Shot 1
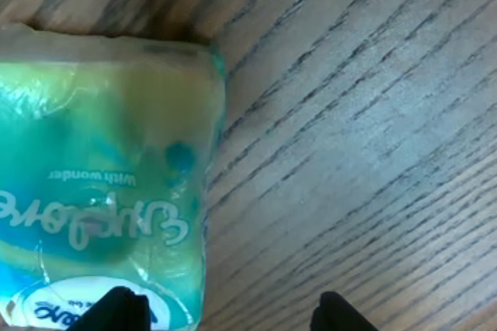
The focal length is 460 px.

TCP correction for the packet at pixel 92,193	left: 27 millimeters, up: 21 millimeters
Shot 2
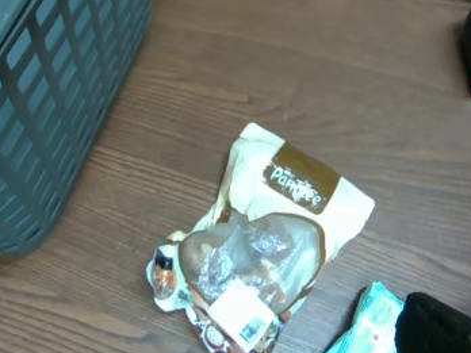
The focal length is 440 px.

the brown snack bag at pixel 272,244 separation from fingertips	326 millimeters
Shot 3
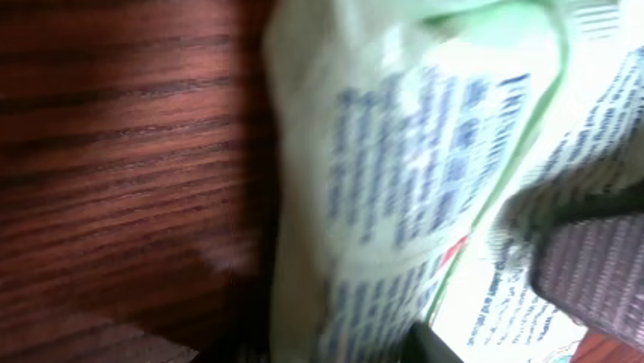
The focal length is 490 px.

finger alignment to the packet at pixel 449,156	right: 19 millimeters, up: 43 millimeters
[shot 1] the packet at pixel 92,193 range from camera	97 millimeters
